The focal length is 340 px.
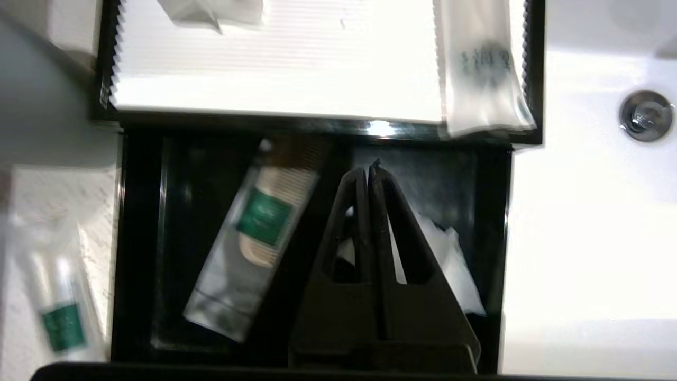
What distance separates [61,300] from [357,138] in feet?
0.685

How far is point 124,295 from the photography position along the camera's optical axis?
0.185 meters

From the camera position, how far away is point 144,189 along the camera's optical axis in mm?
196

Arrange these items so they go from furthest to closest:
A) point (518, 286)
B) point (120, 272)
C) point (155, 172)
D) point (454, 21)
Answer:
point (518, 286) → point (155, 172) → point (120, 272) → point (454, 21)

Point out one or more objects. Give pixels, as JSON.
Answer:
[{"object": "green band", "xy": [266, 216]}, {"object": "white sachet", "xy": [452, 259]}]

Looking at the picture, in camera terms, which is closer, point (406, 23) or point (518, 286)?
point (406, 23)

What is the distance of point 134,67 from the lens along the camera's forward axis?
0.166 meters

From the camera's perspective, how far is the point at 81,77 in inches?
6.77

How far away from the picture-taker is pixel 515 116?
0.157 m

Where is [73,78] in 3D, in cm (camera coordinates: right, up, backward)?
(-12.7, 5.5, -16.3)

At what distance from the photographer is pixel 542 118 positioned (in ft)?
0.529

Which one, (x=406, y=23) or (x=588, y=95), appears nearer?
(x=406, y=23)

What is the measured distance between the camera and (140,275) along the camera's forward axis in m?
0.197

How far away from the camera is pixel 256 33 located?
165mm

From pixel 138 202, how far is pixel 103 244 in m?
0.062

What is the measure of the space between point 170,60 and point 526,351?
1.204 ft

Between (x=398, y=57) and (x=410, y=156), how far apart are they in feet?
0.213

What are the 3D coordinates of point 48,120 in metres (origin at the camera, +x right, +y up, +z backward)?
(-0.129, 0.032, -0.152)
